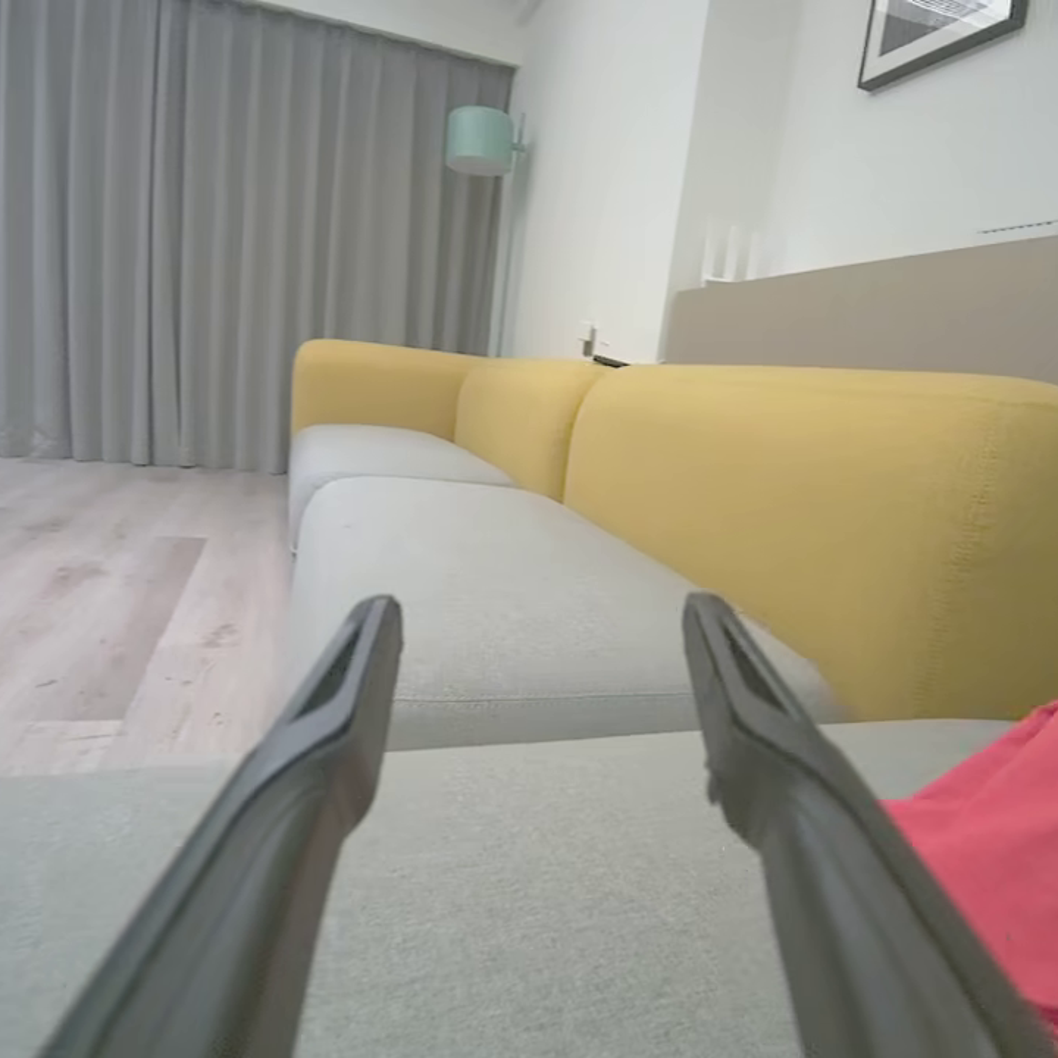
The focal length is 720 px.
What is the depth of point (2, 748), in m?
1.011
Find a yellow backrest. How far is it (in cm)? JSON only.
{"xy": [860, 531], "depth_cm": 82.3}
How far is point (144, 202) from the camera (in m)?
3.040
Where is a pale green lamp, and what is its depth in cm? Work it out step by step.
Location: (482, 141)
Edges: (444, 141), (520, 141)
Size in the image = 520 - 444 = 76 px
Actual size ≈ 31.5 cm
Distance = focal length · actual size / size in the image = 720 · 31.5 / 76 = 298.4 cm
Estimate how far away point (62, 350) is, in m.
3.081
